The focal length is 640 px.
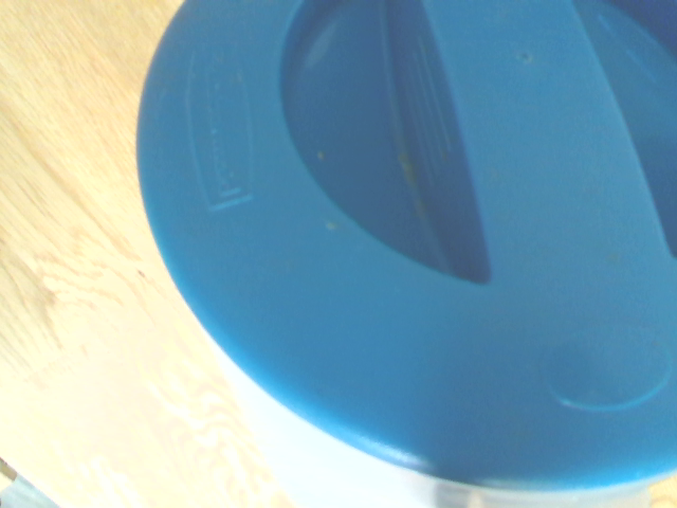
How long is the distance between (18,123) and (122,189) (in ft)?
0.187

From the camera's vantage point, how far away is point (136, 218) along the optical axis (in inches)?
13.65

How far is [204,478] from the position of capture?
0.429m

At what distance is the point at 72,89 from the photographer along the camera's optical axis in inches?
12.37

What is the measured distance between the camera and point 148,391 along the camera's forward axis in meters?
0.395

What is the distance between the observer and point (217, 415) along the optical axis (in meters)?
0.406

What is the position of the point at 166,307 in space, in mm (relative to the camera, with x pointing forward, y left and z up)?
(371, 100, -34)

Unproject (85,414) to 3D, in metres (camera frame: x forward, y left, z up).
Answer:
(0.397, 0.156, -0.102)

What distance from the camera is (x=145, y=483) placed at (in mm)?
427

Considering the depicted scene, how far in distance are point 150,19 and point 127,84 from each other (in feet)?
0.109

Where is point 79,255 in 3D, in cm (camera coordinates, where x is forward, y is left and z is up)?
(35.2, 14.2, -0.4)

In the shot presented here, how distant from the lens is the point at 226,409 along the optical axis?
0.404 metres

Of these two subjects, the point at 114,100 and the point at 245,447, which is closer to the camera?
the point at 114,100

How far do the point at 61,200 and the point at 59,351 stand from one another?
9.5 cm

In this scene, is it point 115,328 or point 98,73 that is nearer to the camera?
point 98,73

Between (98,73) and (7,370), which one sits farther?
(7,370)

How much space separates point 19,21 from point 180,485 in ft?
0.972

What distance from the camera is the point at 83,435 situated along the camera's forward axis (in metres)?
0.404

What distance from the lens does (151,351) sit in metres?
0.383

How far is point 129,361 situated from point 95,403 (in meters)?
0.038
